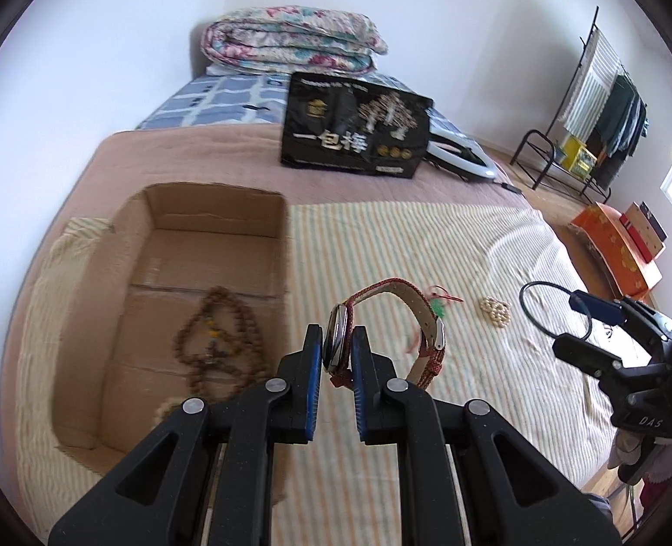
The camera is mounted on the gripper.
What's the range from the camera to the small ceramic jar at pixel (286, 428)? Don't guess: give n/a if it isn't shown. n/a
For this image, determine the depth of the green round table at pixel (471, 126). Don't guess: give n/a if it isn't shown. n/a
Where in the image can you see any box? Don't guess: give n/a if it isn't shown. (212, 239)
